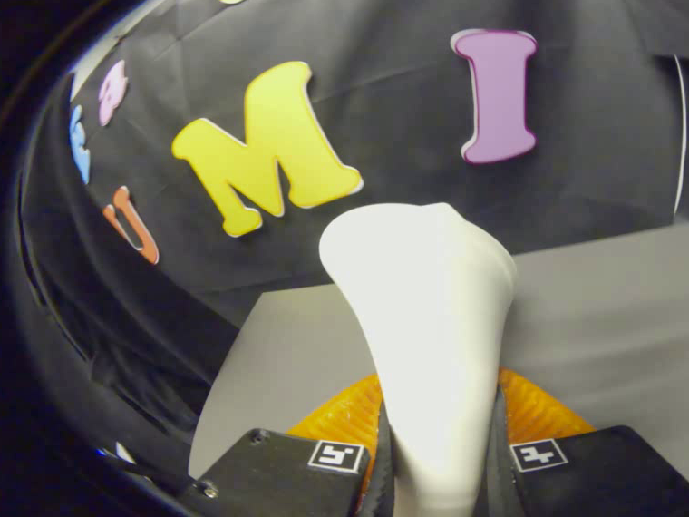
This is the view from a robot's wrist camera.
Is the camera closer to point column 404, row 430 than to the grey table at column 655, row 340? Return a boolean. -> true
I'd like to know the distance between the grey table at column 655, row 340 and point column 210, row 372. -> They're about 42.2 cm apart.
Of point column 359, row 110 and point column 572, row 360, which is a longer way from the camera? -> Point column 359, row 110 lies farther out.
